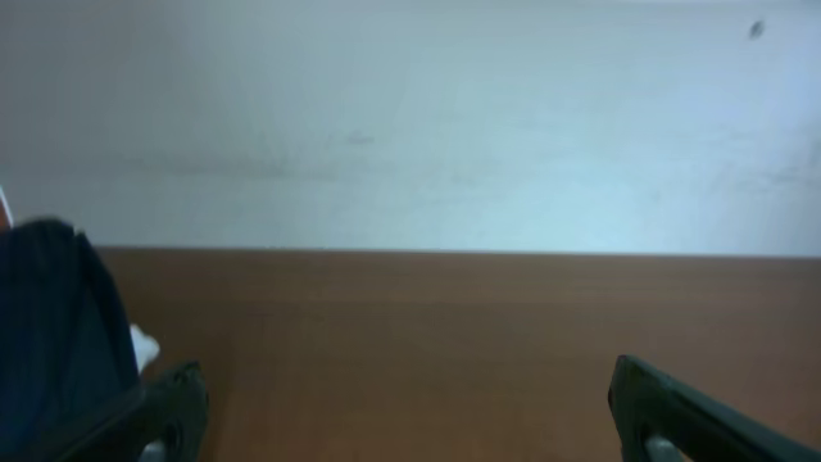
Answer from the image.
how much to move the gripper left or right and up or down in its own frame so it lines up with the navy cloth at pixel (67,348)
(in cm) Left: 21.9 cm / down: 11.0 cm.
